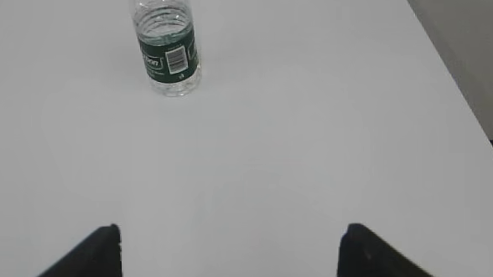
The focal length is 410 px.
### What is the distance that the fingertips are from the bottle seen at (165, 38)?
I'd put it at 12.5 in.

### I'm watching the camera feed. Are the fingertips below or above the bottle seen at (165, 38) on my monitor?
In the image, the fingertips are below the bottle seen at (165, 38).

